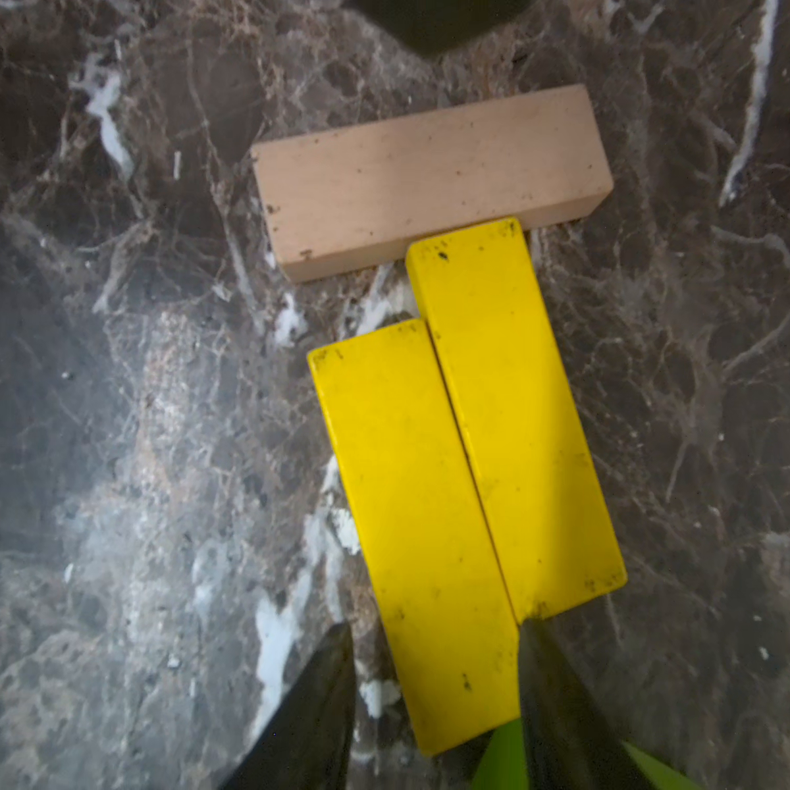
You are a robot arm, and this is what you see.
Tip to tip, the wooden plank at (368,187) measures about 9 centimetres.
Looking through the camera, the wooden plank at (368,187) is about 11 centimetres away.
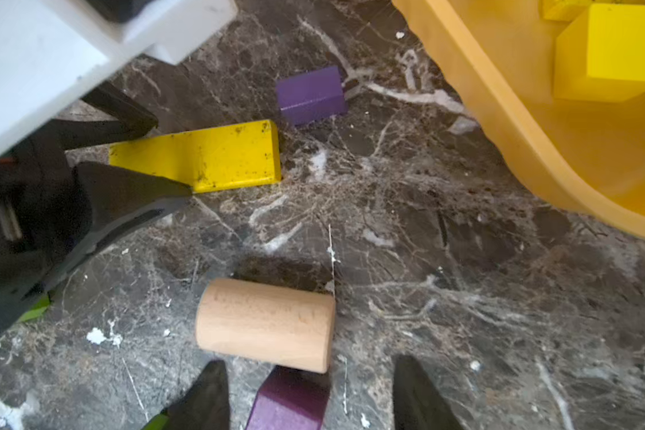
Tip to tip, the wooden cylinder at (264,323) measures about 6 centimetres.
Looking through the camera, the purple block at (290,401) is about 16 centimetres away.
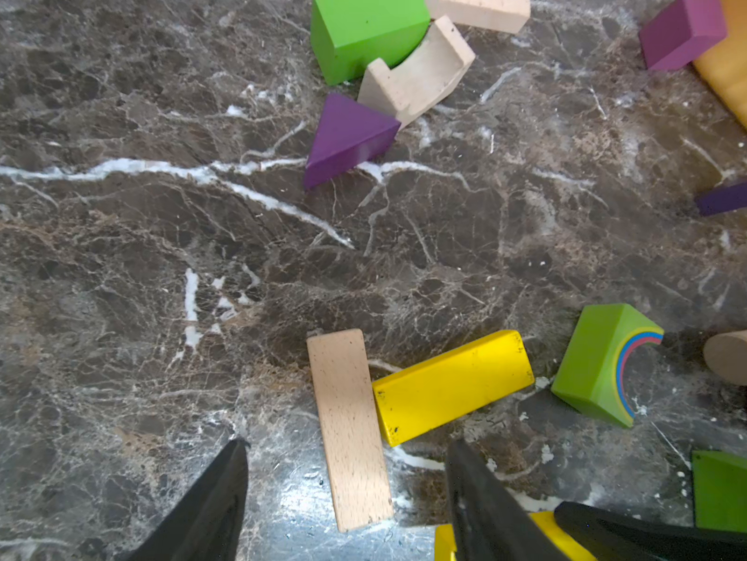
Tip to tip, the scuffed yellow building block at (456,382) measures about 9 centimetres.
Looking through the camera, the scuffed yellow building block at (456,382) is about 17 centimetres away.
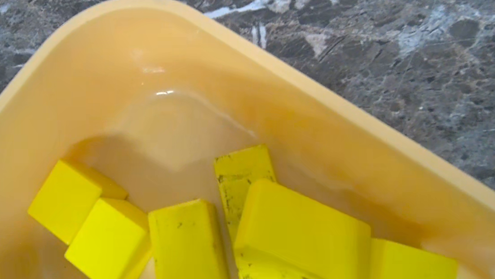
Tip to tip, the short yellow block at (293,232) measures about 6 centimetres.
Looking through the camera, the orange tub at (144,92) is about 17 centimetres away.
